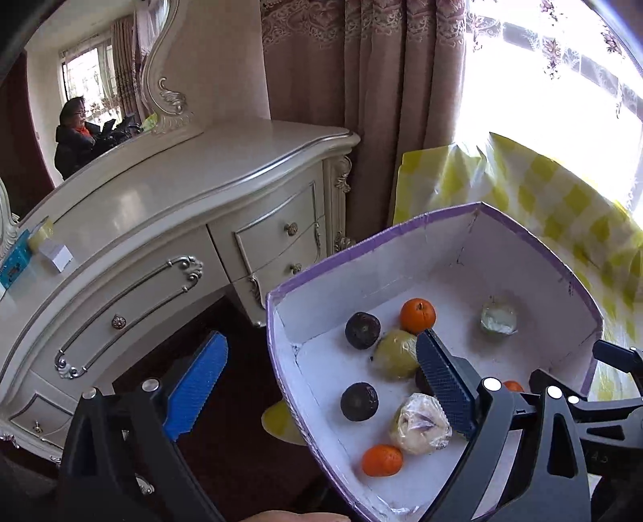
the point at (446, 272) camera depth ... 0.35 m.
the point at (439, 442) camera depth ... 0.17 m.
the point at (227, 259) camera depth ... 0.43 m.
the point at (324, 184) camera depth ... 0.55 m.
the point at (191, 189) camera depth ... 0.33 m.
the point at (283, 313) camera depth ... 0.23 m.
